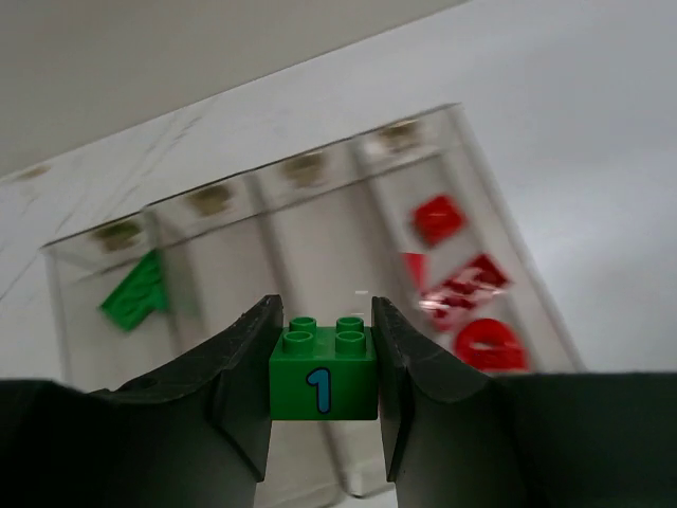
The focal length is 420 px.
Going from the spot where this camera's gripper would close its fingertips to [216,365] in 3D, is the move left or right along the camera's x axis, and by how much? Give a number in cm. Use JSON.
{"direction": "left", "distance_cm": 2.0}

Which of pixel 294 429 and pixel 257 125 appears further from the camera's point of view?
pixel 257 125

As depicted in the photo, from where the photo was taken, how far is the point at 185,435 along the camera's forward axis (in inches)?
2.28

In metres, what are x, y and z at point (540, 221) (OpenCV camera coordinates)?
(0.163, -0.031, 0.338)

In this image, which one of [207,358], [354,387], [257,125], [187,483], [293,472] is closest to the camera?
[187,483]

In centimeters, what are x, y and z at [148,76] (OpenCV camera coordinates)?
(-16.5, -15.7, 35.1)

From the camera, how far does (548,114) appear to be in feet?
1.193

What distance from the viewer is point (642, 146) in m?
0.348

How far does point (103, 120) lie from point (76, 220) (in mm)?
95

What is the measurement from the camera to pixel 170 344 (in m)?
0.332

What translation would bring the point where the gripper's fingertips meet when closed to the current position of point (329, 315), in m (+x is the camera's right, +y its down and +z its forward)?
(-0.004, 0.028, 0.180)

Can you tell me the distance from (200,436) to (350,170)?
0.297m

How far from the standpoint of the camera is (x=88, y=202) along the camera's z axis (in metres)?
0.376

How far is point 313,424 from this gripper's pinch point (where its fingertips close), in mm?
191

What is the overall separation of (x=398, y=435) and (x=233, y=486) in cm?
3.5

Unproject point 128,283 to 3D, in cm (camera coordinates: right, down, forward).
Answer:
(-17.4, 1.9, 33.5)

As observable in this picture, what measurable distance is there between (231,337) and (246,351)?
0.011 meters

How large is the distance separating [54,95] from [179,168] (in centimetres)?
10.9

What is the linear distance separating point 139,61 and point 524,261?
35.1 centimetres

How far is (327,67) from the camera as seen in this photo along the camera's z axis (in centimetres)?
39.6

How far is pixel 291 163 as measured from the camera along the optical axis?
0.307 metres

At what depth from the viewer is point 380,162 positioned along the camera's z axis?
0.345 metres

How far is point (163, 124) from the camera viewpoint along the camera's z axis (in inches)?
15.48

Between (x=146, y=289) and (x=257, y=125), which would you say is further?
(x=257, y=125)

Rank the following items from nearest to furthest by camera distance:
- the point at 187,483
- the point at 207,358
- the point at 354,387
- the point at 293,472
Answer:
1. the point at 187,483
2. the point at 207,358
3. the point at 354,387
4. the point at 293,472

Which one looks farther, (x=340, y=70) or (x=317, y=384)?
(x=340, y=70)

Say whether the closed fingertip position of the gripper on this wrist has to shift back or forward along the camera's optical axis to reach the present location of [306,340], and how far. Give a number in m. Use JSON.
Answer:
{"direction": "back", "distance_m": 0.029}
